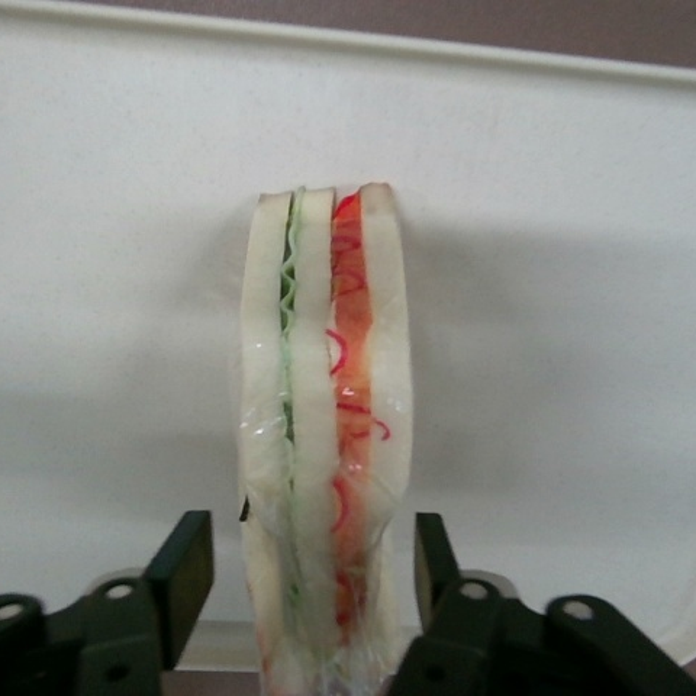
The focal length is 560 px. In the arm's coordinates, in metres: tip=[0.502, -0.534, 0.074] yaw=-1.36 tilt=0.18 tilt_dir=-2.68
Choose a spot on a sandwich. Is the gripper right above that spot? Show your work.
Sandwich: at (324, 435)
Spot straight below the gripper: (316, 535)
Offset right in the picture ≈ 0.004 m
Offset up in the picture ≈ 0.039 m
Picture right, in the arm's axes = (cos(yaw), sin(yaw)) = (cos(-1.36), sin(-1.36)) = (0.209, -0.978)
Picture up, in the arm's axes = (-sin(yaw), cos(yaw)) = (0.978, 0.209)
Move = offset right × picture right + offset up × picture up = 0.004 × (0.209, -0.978) + 0.039 × (0.978, 0.209) = (0.039, 0.004) m
New position = tip + move = (0.502, -0.534) + (0.039, 0.004) = (0.541, -0.530) m
Length of the move = √(0.039² + 0.004²) = 0.039 m
Lined up (within 0.02 m)? 0.039 ≥ 0.02, so no
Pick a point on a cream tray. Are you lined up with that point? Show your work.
Cream tray: at (63, 292)
Spot straight below the gripper: (316, 535)
Offset right in the picture ≈ -0.091 m
Offset up in the picture ≈ 0.059 m
Picture right, in the arm's axes = (cos(yaw), sin(yaw)) = (cos(-1.36), sin(-1.36)) = (0.209, -0.978)
Picture up, in the arm's axes = (-sin(yaw), cos(yaw)) = (0.978, 0.209)
Move = offset right × picture right + offset up × picture up = -0.091 × (0.209, -0.978) + 0.059 × (0.978, 0.209) = (0.039, 0.101) m
New position = tip + move = (0.502, -0.534) + (0.039, 0.101) = (0.541, -0.433) m
Length of the move = √(0.039² + 0.101²) = 0.108 m
Lined up (within 0.02 m)? 0.108 ≥ 0.02, so no
